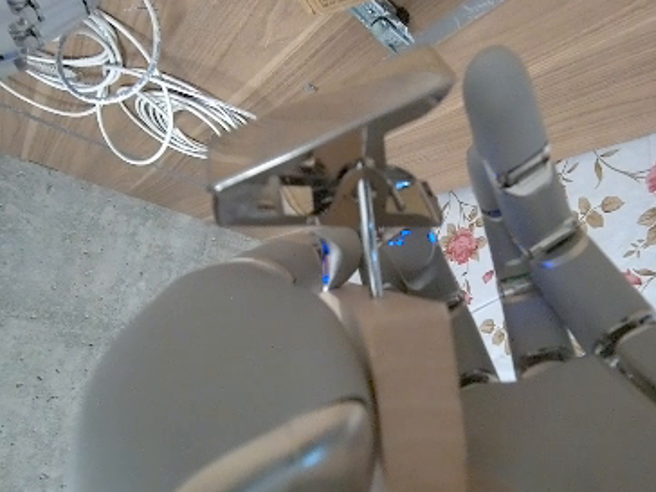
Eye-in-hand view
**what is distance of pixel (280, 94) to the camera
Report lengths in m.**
Somewhere near 0.508 m.

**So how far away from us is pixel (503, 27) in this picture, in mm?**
Approximately 350 mm.

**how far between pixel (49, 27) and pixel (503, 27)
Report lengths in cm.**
Straight line: 33.6 cm.

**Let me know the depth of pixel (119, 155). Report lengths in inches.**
Close to 29.5 in.

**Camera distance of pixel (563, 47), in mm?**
The depth is 355 mm.

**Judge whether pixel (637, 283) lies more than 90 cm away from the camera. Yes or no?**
No

